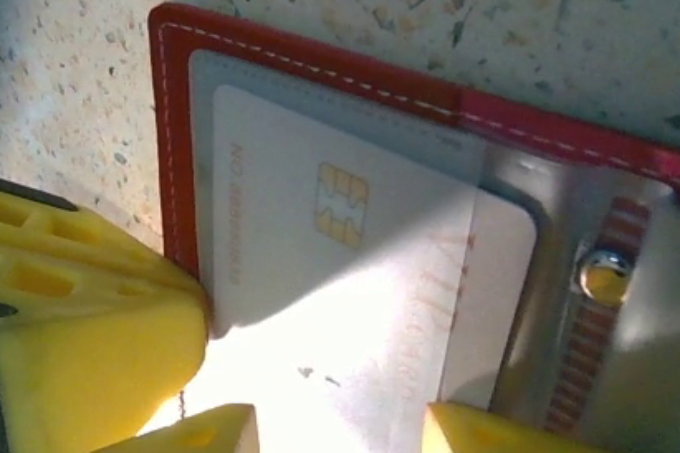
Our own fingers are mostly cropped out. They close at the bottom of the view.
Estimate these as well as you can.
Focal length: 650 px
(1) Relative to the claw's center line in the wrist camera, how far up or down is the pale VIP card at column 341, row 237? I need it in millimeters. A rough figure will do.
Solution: Estimate: 25 millimeters up.
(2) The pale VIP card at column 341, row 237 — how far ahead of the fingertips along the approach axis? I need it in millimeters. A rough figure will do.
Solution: 13 millimeters more.
